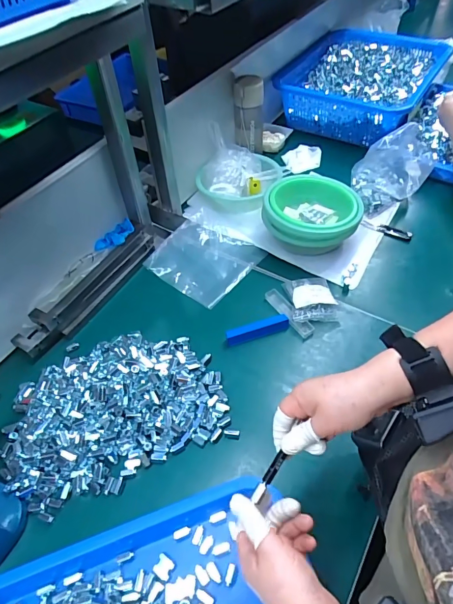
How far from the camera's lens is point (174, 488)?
0.54 m

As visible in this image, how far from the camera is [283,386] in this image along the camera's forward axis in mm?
625

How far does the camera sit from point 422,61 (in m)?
1.10

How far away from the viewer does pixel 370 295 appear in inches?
28.58

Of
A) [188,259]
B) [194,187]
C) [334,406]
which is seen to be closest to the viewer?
[334,406]

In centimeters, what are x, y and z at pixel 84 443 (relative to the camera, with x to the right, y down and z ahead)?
(-19.7, 19.7, 54.9)

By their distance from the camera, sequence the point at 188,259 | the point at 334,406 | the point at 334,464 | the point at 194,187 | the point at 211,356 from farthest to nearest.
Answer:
the point at 194,187 > the point at 188,259 > the point at 211,356 > the point at 334,464 > the point at 334,406

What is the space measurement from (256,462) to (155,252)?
443 millimetres

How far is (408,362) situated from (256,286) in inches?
16.17

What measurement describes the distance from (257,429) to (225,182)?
0.53m

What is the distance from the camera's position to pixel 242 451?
1.845 ft

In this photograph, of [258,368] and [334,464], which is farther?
[258,368]

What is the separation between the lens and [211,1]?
21.01 inches

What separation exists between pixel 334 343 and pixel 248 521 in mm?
380

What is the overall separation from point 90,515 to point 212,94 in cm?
78.1

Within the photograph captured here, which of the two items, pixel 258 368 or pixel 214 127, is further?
pixel 214 127

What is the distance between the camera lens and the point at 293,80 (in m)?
1.07

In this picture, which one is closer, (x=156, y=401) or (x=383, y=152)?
(x=156, y=401)

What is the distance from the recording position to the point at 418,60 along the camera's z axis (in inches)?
44.00

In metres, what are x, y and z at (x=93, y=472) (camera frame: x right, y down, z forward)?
(-0.181, 0.233, 0.539)

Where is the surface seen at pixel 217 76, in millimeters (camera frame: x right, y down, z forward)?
(-18, -469, 820)

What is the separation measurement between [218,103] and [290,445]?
0.72 m

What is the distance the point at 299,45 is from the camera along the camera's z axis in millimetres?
1129
